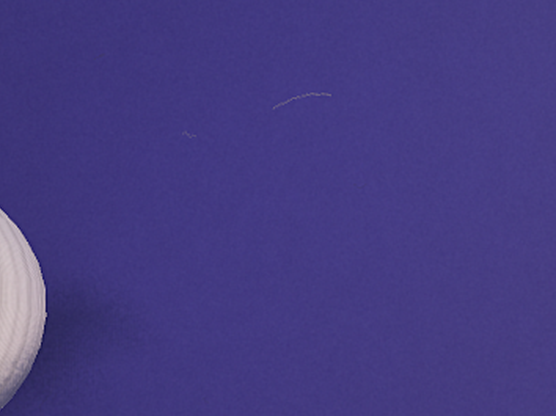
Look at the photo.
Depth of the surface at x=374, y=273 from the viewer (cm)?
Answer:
17 centimetres
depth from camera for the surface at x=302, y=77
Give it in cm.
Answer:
18 centimetres
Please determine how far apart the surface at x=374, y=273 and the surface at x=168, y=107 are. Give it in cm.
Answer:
8 centimetres
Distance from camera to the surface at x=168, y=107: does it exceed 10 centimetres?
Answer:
Yes
